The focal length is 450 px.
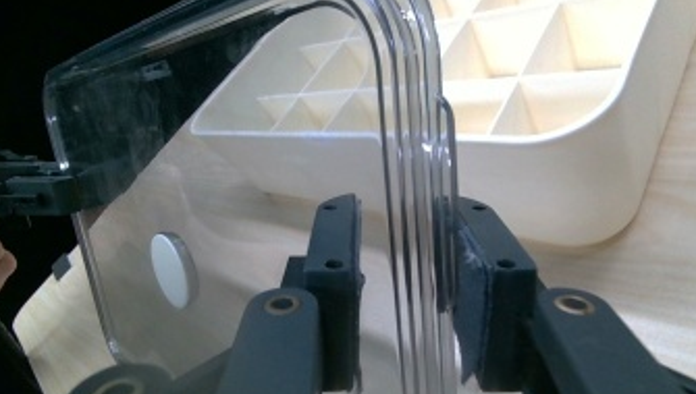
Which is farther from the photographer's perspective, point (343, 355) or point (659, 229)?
point (659, 229)

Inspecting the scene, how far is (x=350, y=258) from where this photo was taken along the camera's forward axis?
79mm

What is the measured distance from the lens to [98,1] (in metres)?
1.106

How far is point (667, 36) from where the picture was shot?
180 mm

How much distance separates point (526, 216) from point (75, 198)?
0.268m

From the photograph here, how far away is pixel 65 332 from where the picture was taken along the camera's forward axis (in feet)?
1.377

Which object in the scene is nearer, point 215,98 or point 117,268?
point 215,98

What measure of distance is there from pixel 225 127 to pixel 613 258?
17.3cm

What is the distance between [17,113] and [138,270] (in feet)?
3.327

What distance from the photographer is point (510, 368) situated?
0.256 feet

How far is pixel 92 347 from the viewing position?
1.224 feet

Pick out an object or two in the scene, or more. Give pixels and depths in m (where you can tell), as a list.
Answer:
- lid [264,164]
- box [586,191]: 0.168 m

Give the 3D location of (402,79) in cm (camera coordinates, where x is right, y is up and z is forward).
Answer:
(1.0, 2.3, 8.7)

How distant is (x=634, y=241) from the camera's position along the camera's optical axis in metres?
0.186

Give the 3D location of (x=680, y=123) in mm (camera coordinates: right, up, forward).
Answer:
(159, 35, 210)

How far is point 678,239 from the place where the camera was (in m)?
0.177

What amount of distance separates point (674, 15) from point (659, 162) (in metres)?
0.063
